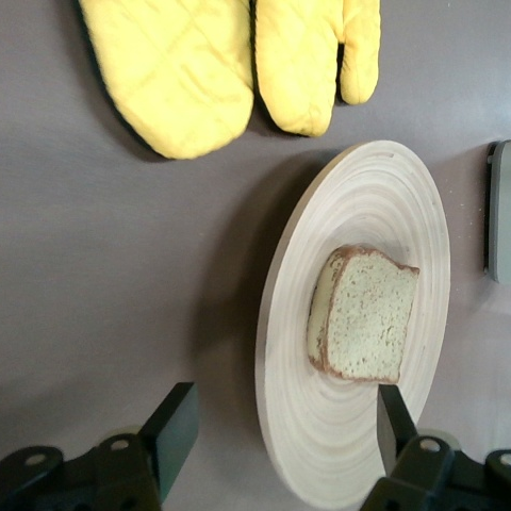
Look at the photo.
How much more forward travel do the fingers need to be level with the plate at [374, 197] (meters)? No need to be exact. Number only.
0.20

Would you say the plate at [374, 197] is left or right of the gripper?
right

